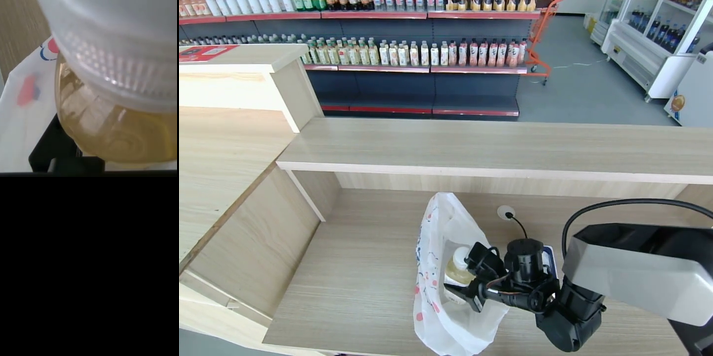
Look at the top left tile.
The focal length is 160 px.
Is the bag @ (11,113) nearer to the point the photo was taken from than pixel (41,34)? yes
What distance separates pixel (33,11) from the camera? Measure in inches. Pixel (33,11) lies at roughly 11.1in from the camera.
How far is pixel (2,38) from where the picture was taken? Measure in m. The distance between the lens and pixel (2,38) is 0.267m.
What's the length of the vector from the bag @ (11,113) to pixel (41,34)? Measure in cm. The Euclidean distance from the bag @ (11,113) to pixel (41,34) measures 14.3cm.
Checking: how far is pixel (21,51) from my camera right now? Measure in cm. The depth of pixel (21,51) is 25.0cm.
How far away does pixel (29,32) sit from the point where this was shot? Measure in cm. The estimated depth of pixel (29,32) from the camera is 26.3cm.
